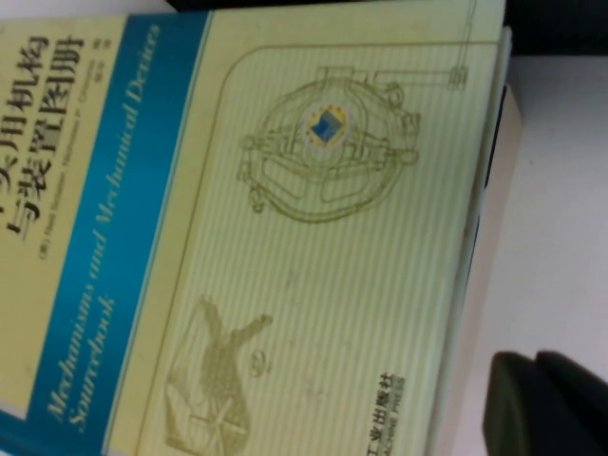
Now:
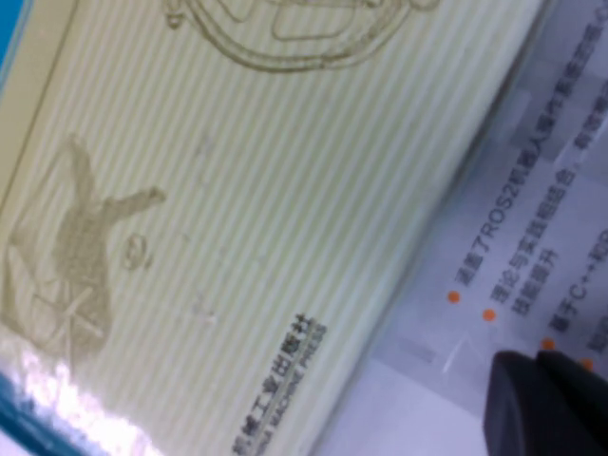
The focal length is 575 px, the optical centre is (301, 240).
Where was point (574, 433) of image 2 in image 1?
on the gripper
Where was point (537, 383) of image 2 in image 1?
on the gripper
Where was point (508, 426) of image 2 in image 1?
on the gripper
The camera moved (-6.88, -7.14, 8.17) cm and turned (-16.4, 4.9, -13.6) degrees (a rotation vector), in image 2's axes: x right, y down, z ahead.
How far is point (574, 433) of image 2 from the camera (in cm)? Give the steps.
Match in image 1: it moves with the camera, so can't triangulate
Depth by eye ≈ 8.5 cm
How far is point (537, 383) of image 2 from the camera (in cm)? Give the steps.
Match in image 1: it moves with the camera, so can't triangulate
Depth by eye ≈ 10.0 cm
